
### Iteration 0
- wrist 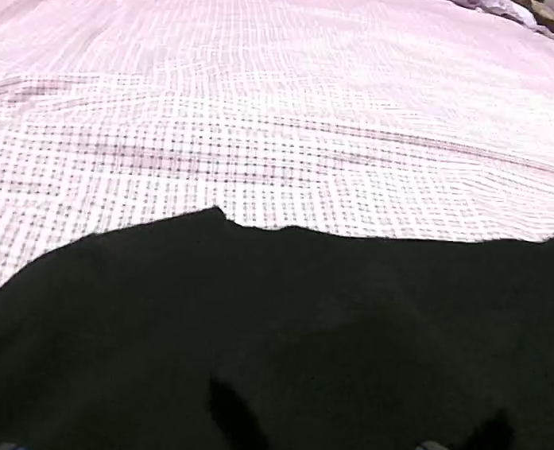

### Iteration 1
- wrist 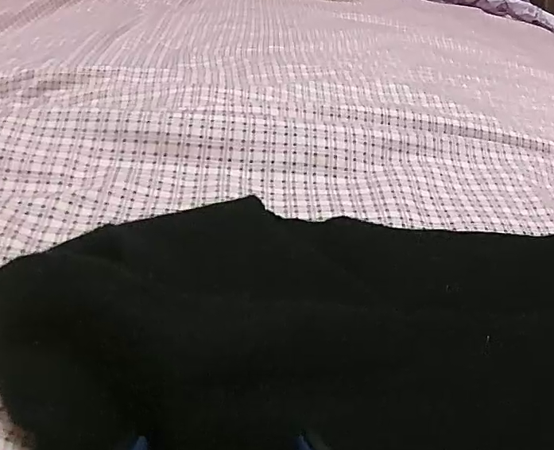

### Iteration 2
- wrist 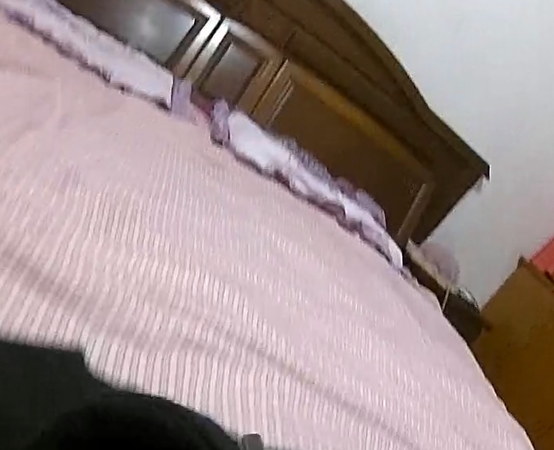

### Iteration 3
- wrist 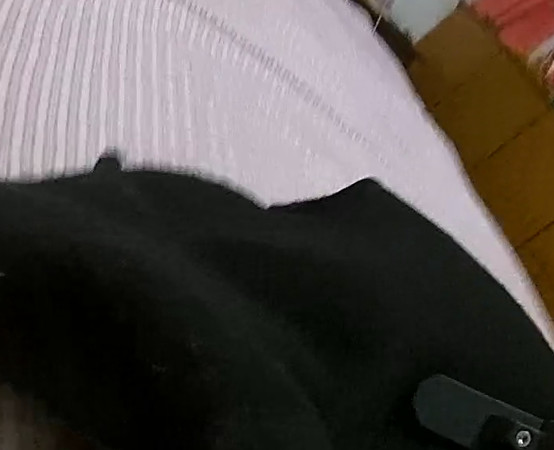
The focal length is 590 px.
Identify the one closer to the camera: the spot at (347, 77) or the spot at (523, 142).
The spot at (347, 77)
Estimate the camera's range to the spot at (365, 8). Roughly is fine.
2011 mm
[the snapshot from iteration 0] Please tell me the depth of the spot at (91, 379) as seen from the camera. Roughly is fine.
224 mm
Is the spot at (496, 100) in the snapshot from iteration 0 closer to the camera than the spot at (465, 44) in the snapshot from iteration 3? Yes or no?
Yes
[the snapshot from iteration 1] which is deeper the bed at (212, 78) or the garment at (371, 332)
The bed
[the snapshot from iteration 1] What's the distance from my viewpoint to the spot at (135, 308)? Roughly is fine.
175 mm
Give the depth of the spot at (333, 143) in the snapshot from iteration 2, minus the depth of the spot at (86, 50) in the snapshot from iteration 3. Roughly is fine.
1851 mm
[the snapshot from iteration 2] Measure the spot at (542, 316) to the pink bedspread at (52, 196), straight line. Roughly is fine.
2280 mm
